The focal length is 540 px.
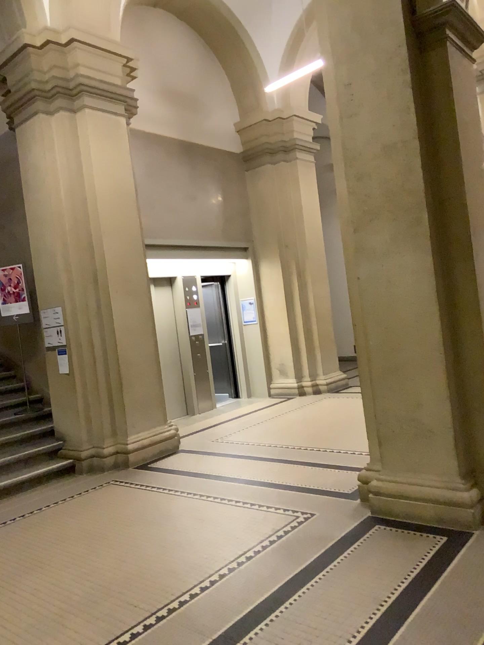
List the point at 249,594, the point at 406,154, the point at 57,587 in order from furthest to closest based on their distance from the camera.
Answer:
1. the point at 406,154
2. the point at 57,587
3. the point at 249,594

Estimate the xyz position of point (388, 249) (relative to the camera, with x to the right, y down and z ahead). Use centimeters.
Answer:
(97, -44, 354)

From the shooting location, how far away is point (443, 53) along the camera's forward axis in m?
3.52

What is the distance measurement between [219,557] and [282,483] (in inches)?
50.2

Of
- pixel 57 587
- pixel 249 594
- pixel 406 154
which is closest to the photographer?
pixel 249 594

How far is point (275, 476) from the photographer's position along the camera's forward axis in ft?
15.2

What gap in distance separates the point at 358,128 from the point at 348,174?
0.30 meters

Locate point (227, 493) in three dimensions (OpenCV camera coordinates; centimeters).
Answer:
(-11, 145, 436)

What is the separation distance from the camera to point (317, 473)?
4598mm

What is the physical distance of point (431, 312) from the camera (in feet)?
11.2

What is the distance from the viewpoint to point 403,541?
10.5 feet

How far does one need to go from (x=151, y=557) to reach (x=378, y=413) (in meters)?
1.77

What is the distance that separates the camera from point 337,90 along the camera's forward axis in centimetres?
370

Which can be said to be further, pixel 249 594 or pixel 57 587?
pixel 57 587

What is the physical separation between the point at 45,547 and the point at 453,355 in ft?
10.1

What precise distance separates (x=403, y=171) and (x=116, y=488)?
3.61m

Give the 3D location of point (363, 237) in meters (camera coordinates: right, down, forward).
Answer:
(0.83, -0.54, 3.65)

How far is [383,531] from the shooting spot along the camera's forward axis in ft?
11.0

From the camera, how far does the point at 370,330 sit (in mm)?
3709

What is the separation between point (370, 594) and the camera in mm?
2650

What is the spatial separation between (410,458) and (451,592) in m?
1.04
